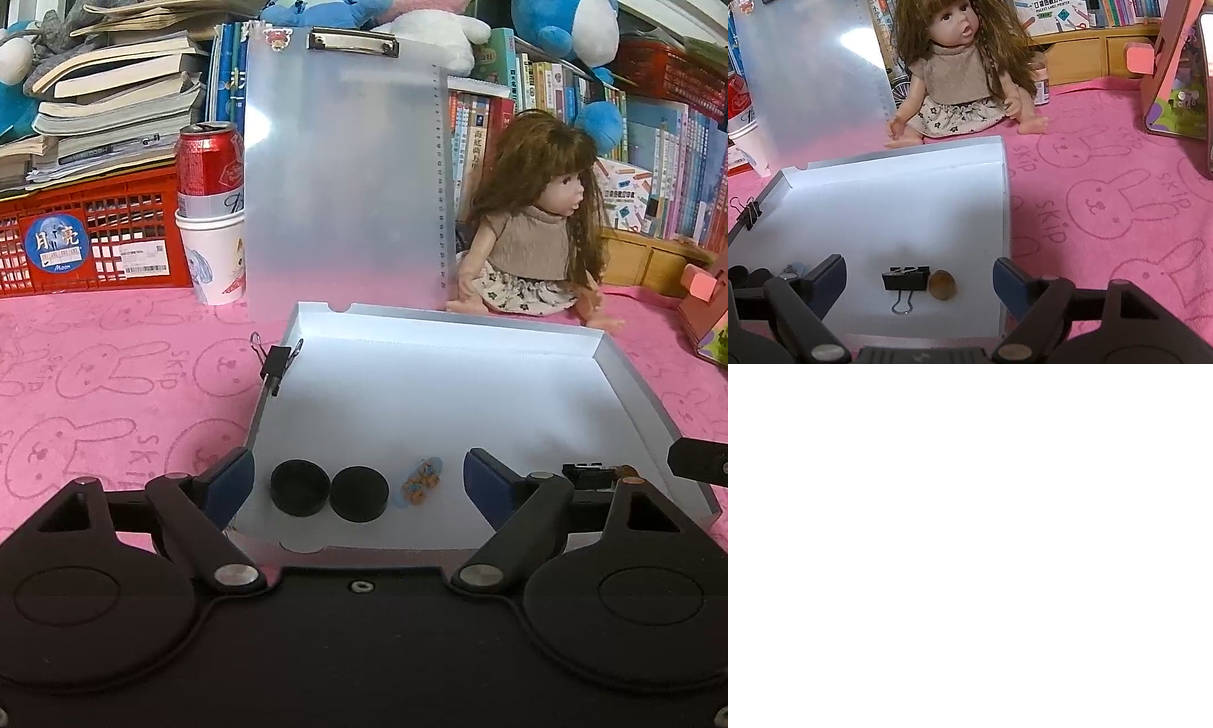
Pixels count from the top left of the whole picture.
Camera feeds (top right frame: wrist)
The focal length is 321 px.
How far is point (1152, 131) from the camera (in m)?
0.306
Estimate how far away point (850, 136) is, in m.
0.470
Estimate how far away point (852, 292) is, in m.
0.253
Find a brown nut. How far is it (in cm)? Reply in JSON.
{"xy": [942, 285], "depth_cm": 22.1}
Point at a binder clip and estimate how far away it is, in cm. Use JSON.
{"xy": [905, 280], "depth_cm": 23.5}
